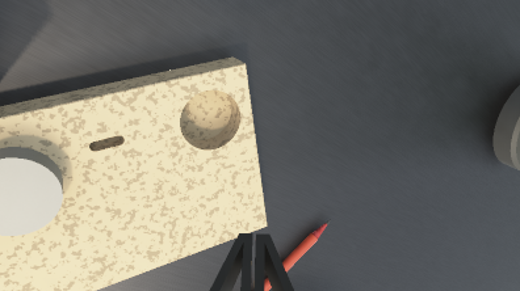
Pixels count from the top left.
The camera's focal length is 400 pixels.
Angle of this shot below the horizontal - 57°
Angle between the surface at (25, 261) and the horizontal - 0°
